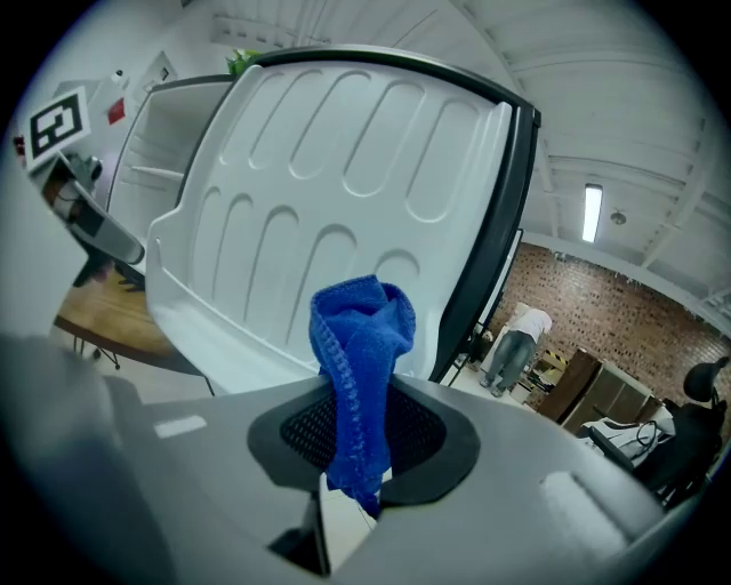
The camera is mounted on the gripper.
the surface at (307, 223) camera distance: 15.0 cm
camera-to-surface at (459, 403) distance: 6.2 cm
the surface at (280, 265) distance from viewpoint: 16.1 cm
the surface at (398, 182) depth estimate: 13.4 cm
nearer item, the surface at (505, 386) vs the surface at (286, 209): The surface at (286, 209)
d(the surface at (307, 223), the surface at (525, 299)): 363.8 cm
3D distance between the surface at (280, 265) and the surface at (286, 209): 5.5 cm
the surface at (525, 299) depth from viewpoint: 242.6 cm
